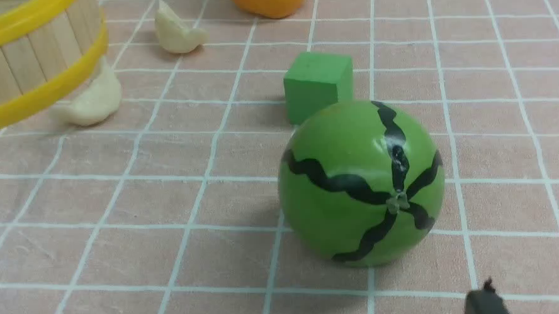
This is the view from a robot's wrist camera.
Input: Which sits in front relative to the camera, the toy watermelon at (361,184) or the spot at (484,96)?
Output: toy watermelon at (361,184)
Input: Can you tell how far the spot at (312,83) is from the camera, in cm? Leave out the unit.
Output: 35.1
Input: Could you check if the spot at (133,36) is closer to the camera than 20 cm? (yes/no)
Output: No
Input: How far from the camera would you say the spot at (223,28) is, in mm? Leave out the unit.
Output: 495
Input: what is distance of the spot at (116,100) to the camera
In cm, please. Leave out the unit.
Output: 41.9
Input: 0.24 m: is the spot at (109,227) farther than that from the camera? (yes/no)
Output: Yes
